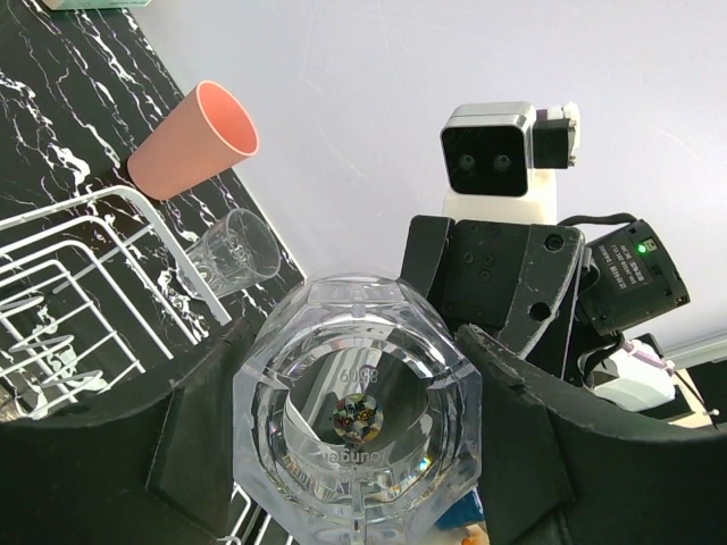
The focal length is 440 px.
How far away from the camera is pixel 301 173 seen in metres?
0.738

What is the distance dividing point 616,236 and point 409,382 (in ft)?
0.730

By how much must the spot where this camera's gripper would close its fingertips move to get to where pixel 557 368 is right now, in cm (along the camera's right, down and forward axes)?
(8.8, 2.2, 4.7)

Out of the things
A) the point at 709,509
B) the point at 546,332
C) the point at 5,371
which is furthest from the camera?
the point at 5,371

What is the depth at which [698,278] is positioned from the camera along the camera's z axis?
682 millimetres

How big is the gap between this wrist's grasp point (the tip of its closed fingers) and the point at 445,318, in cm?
7.9

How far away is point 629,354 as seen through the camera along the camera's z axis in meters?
0.404

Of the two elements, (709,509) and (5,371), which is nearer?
(709,509)

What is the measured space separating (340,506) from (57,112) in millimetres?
490

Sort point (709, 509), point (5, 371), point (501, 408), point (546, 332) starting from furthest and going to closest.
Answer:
point (5, 371) > point (546, 332) > point (501, 408) > point (709, 509)

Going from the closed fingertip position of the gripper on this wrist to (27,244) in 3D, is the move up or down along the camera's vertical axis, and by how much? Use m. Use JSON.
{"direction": "up", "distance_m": 0.045}

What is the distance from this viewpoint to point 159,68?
2.018ft

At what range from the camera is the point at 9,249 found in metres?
0.329

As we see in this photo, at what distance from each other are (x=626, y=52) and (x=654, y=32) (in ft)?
0.119

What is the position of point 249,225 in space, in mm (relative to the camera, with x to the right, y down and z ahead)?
(-129, -57, 492)

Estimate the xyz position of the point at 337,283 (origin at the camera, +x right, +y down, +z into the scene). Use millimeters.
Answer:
(-9, 2, 147)

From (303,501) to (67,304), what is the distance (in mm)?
371

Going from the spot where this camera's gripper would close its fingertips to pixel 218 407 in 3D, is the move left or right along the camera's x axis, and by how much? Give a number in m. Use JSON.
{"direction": "left", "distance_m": 0.033}

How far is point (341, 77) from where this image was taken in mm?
667

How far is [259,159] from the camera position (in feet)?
2.416

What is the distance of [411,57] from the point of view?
2.089ft

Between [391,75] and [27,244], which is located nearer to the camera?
[27,244]

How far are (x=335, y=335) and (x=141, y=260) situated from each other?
0.404 meters

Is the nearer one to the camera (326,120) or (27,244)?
(27,244)

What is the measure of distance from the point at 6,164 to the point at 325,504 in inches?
16.30

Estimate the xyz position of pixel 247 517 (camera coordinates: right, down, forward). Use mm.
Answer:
(-14, 28, 51)

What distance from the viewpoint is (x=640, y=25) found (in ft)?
1.855
